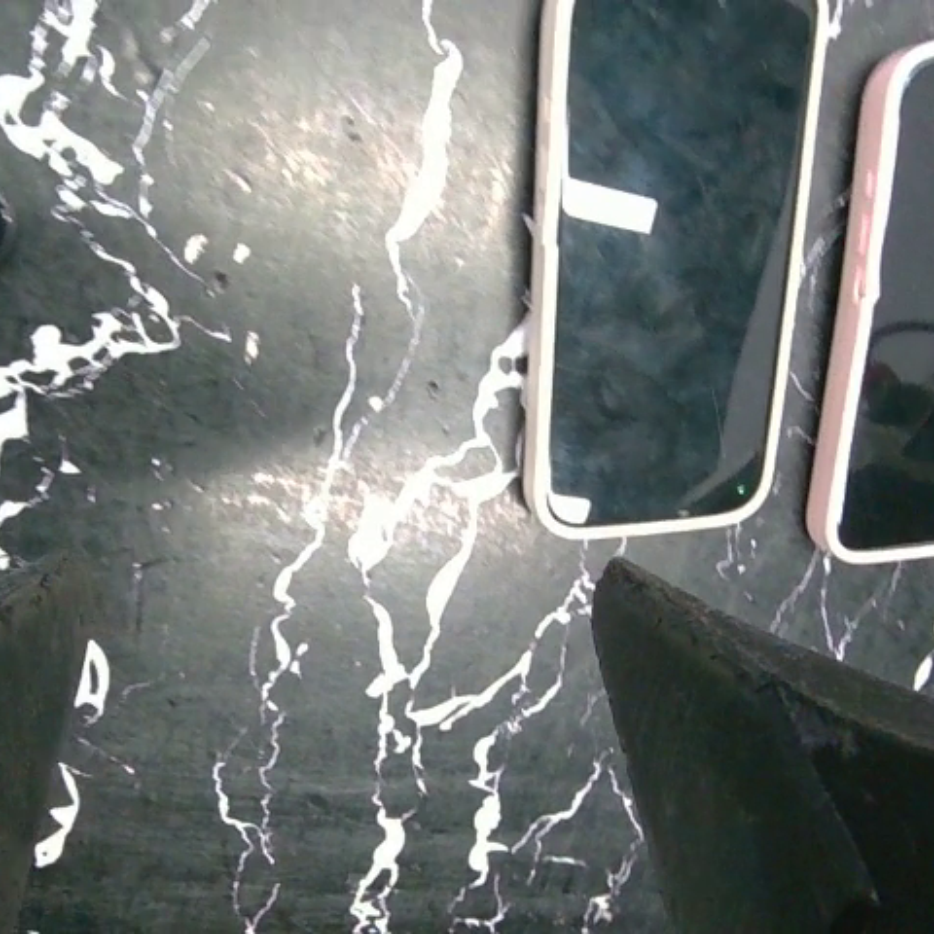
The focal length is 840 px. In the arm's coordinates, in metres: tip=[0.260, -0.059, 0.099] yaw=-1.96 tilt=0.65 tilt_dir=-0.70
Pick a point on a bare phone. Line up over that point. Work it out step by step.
Bare phone: at (680, 78)
Where the gripper would land: (271, 461)
Gap right in the image ≈ 0.104 m
Gap up in the image ≈ 0.099 m
Image right, in the arm's axes = (cos(yaw), sin(yaw)) = (cos(-1.96), sin(-1.96)) = (-0.379, -0.925)
Image up, in the arm's axes = (-sin(yaw), cos(yaw)) = (0.925, -0.379)
Move = gap right × image right + gap up × image up = 0.104 × (-0.379, -0.925) + 0.099 × (0.925, -0.379) = (0.052, -0.134) m
New position = tip + move = (0.260, -0.059) + (0.052, -0.134) = (0.312, -0.193) m
Length of the move = √(0.052² + (-0.134)²) = 0.144 m
Lined up before the move (within 0.02 m)? 0.144 ≥ 0.02, so no
